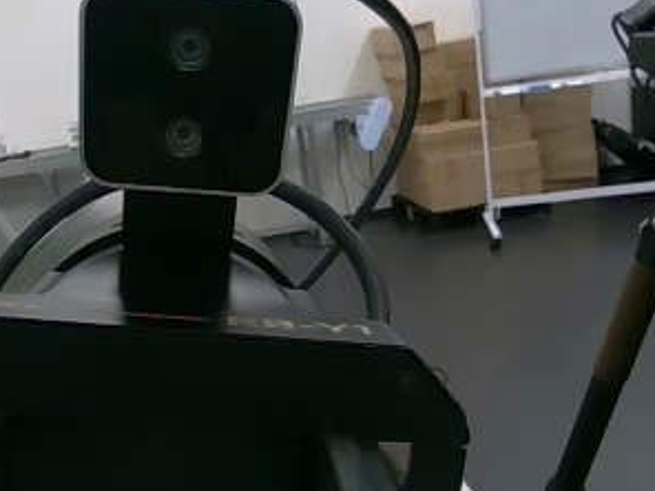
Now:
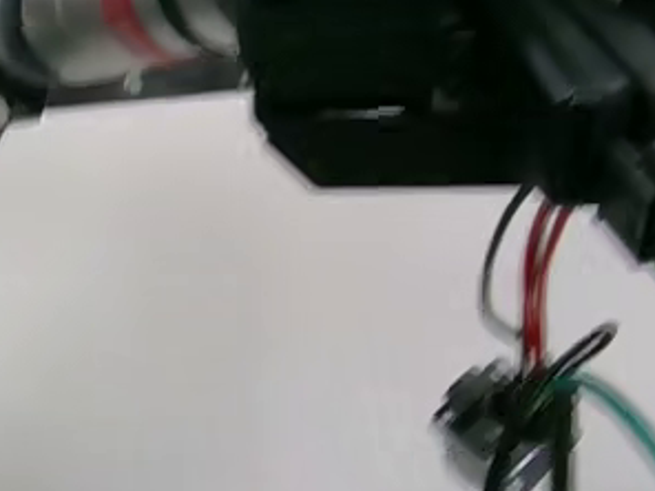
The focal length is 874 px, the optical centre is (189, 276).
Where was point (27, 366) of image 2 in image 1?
out of view
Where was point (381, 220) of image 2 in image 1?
out of view
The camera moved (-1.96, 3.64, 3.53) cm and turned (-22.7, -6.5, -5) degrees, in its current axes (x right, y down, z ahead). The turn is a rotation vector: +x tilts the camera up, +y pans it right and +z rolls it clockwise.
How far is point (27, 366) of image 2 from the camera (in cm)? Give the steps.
Same point in image 1: out of view, so can't triangulate
Depth by eye ≈ 78.1 cm
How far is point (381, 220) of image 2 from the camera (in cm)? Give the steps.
Same point in image 1: out of view, so can't triangulate
Depth by eye ≈ 89.0 cm
